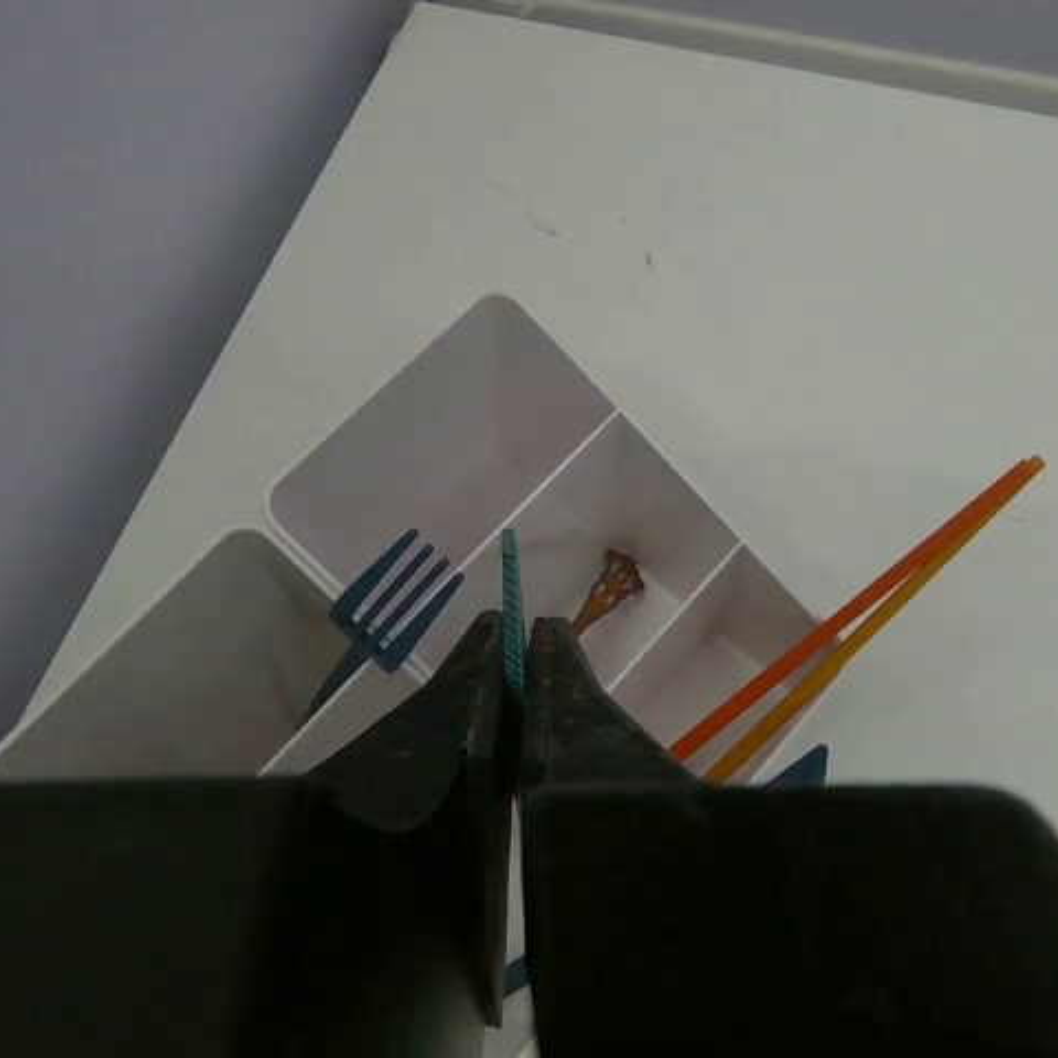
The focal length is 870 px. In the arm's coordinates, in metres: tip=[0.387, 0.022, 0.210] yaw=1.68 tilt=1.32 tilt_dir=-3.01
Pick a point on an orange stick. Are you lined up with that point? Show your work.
Orange stick: pixel (1019, 474)
Going straight down, the gripper lands at: (590, 797)
Error right in the picture ≈ 0.122 m
Error up in the picture ≈ 0.063 m
Picture right, in the arm's axes = (cos(yaw), sin(yaw)) = (cos(1.68), sin(1.68)) = (-0.109, 0.994)
Picture up, in the arm's axes = (-sin(yaw), cos(yaw)) = (-0.994, -0.109)
Move = error right · picture right + error up · picture up = 0.122 · (-0.109, 0.994) + 0.063 · (-0.994, -0.109) = (-0.076, 0.114) m
New position = tip + move = (0.387, 0.022) + (-0.076, 0.114) = (0.311, 0.136) m
Length of the move = √((-0.076)² + 0.114²) = 0.137 m
Lined up (within 0.02 m)? 0.137 ≥ 0.02, so no
